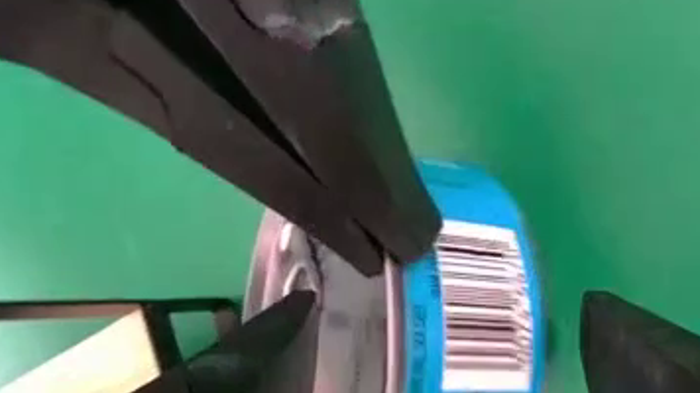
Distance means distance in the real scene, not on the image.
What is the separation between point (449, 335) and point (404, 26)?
148 mm

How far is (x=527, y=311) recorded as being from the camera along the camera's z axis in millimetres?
112

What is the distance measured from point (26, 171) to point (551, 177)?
0.816 feet

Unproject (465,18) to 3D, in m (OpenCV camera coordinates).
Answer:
(0.040, -0.061, 0.216)

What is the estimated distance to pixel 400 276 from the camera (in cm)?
10.4

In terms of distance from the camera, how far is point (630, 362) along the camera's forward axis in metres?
0.084

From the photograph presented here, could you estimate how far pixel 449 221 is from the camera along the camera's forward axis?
112mm

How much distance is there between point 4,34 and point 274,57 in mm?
34

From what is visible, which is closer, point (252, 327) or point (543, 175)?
point (252, 327)

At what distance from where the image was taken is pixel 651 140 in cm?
18.3

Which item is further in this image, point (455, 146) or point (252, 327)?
point (455, 146)

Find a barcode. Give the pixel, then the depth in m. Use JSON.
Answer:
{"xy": [480, 303], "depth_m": 0.108}

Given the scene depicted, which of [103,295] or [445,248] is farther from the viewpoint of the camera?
[103,295]

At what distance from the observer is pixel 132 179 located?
28.2cm

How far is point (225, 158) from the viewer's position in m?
0.095

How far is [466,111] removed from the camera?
212 mm

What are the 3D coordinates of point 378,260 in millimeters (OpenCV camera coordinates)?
(5, 10, 104)

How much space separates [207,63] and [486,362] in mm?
66
